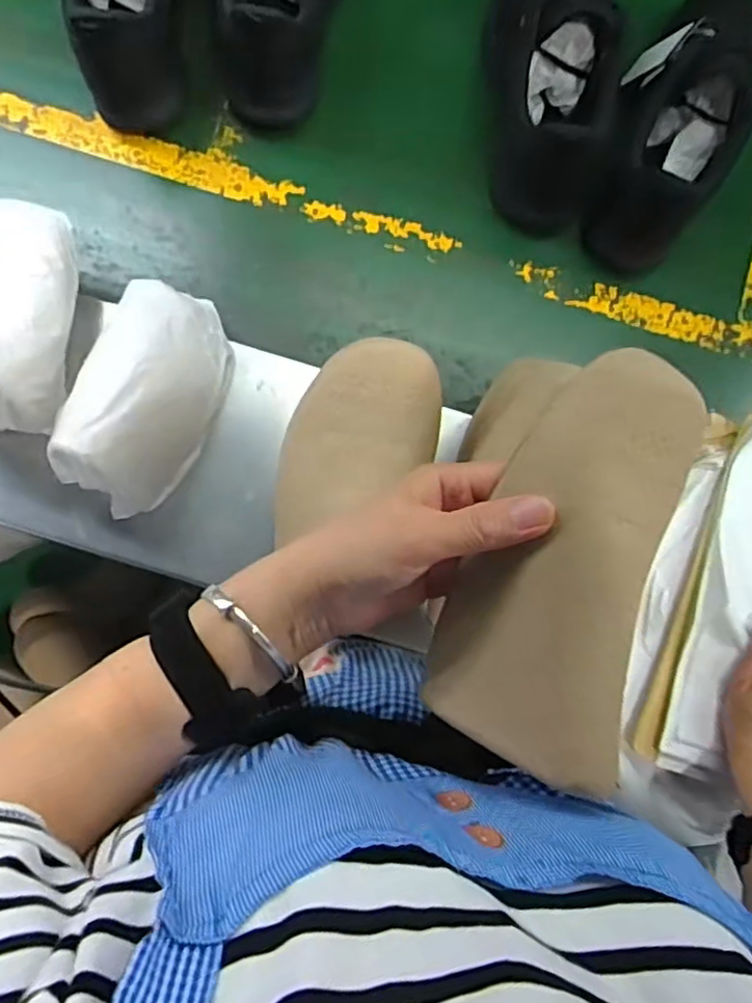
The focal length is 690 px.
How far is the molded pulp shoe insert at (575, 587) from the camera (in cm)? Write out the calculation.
Endpoints: (638, 348), (529, 774)
Physical span ≈ 19.5 cm
Apparent span = √((638 - 529)² + (774 - 348)²) = 440 px
Depth = focal length · physical span / apparent span = 690 · 19.5 / 440 = 30.6 cm
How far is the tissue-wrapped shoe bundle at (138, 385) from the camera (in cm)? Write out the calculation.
Endpoints: (215, 308), (113, 516)
Physical span ≈ 21.5 cm
Apparent span = √((215 - 113)² + (516 - 308)²) = 232 px
Depth = focal length · physical span / apparent span = 690 · 21.5 / 232 = 63.9 cm
